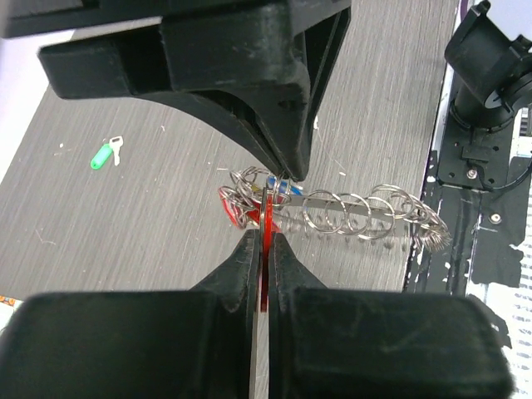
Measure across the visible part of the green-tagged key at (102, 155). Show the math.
Actual span ≈ 4.7 cm
Edge pixels: (93, 168), (110, 145)
Span in the image = √((110 - 93)² + (168 - 145)²) = 29 px
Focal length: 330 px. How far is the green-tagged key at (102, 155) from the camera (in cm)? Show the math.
Depth = focal length · actual span / span in the image = 330 · 4.7 / 29 = 53.5 cm
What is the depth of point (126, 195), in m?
0.510
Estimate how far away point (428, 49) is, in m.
0.439
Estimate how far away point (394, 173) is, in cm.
40.3
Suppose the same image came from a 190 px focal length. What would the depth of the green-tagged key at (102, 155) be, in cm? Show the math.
Depth = focal length · actual span / span in the image = 190 · 4.7 / 29 = 30.8 cm
